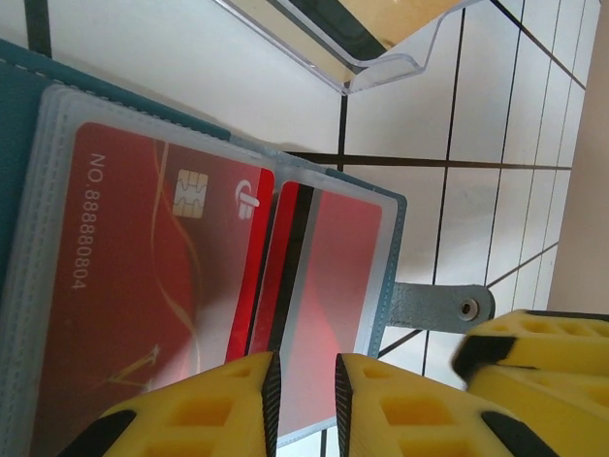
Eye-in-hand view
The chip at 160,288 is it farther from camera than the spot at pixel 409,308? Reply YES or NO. NO
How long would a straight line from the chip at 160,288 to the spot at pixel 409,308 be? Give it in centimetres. 12.5 centimetres
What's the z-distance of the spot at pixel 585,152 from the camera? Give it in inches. 21.1 inches
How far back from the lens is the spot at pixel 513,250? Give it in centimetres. 36.0 centimetres
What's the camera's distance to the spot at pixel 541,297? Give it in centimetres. 49.9 centimetres
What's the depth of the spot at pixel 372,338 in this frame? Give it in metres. 0.167 metres
